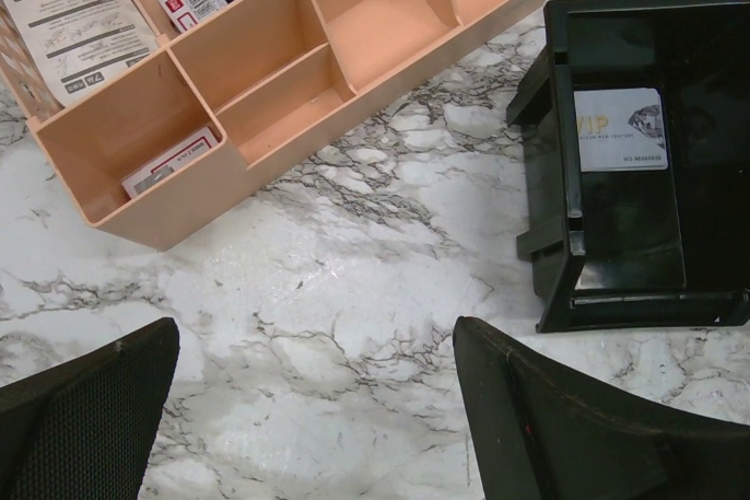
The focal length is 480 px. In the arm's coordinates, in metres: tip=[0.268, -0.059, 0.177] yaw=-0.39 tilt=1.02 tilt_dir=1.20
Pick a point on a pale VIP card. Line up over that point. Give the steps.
Pale VIP card: at (621, 128)
Going straight down, the gripper lands at: (335, 331)
Error right in the picture ~ 0.195 m
Error up in the picture ~ 0.134 m
Picture right, in the arm's axes = (cos(yaw), sin(yaw)) = (cos(-0.39), sin(-0.39)) = (0.925, -0.380)
Picture up, in the arm's axes = (-sin(yaw), cos(yaw)) = (0.380, 0.925)
Move = error right * picture right + error up * picture up = 0.195 * (0.925, -0.380) + 0.134 * (0.380, 0.925) = (0.231, 0.050) m
Goal = tip + move = (0.268, -0.059) + (0.231, 0.050) = (0.499, -0.009) m
Distance to move = sqrt(0.231**2 + 0.050**2) = 0.236 m
Lined up before the move (within 0.02 m)? 0.236 >= 0.02, so no
